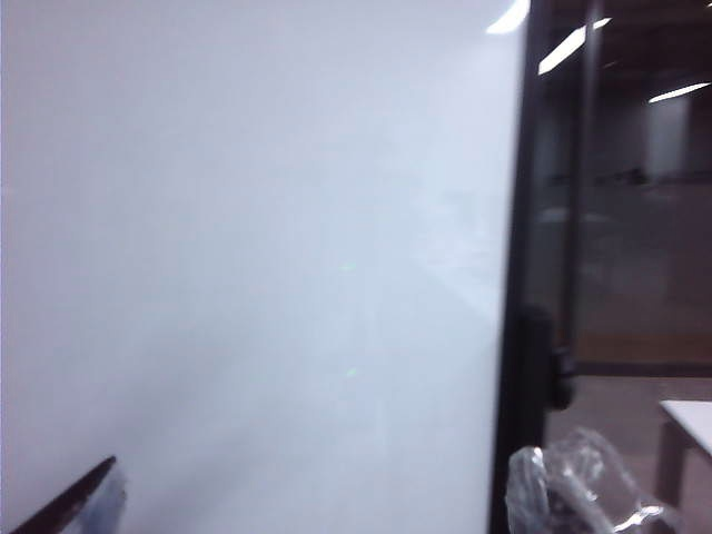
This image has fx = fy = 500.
- the white table located at x=690, y=423 camera depth (millimetres): 1033
- measured distance the white table located at x=690, y=423 to the spot at x=419, y=128 (millimetres): 1000
- nearer of the spot at x=419, y=128 and the spot at x=607, y=340: spot at x=419, y=128
- camera range to the spot at x=322, y=503 (millimetres): 432
- depth at the spot at x=401, y=279 (millimetres): 399
- true distance the spot at x=272, y=325 to the spot at x=401, y=279 (millimetres): 109
